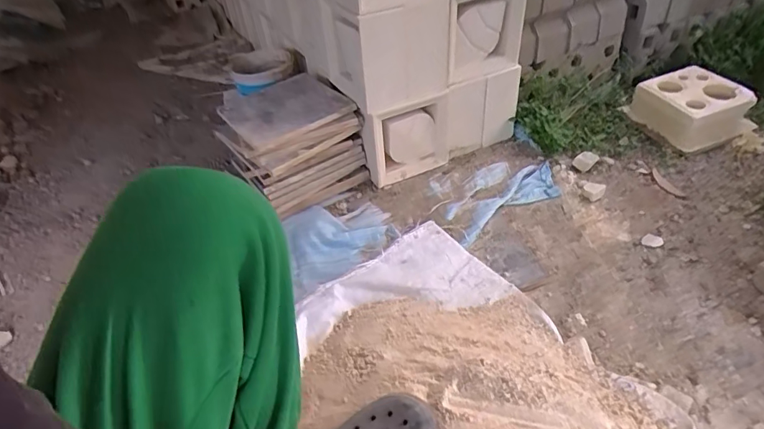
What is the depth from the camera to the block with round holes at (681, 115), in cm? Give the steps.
Edge pixels: (622, 108), (751, 107)
True size across the line of sight ≈ 35.2 cm
Apparent size = √((751 - 622)² + (108 - 107)²) = 129 px
Focal length ≈ 460 px
Distance = focal length · true size / apparent size = 460 · 35.2 / 129 = 125.5 cm
